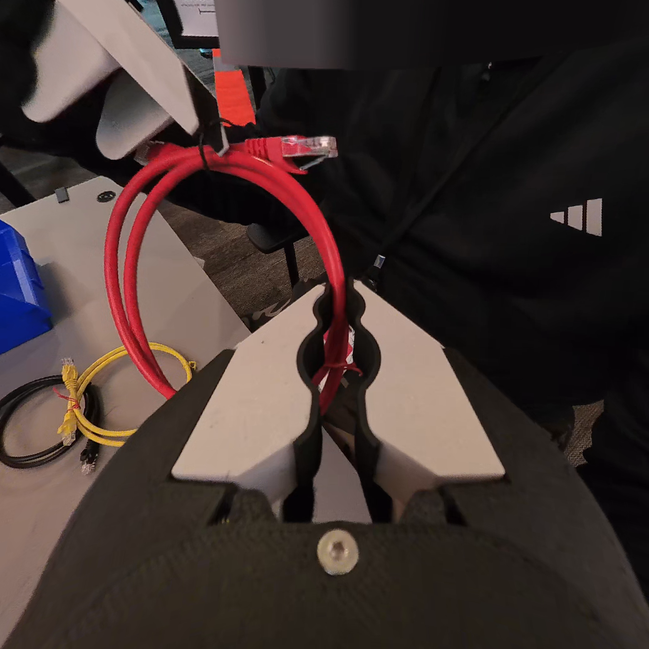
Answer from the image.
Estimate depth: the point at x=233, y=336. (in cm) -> 49.1 cm.
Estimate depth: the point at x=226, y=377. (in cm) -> 8.7 cm.
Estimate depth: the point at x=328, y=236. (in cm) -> 13.2 cm.
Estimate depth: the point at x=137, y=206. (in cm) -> 65.4 cm.
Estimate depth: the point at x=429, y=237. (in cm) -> 31.3 cm.
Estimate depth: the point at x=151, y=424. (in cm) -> 7.6 cm.
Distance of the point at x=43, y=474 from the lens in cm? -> 40.9 cm.
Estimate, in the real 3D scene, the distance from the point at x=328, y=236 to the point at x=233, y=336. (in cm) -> 38.7 cm.
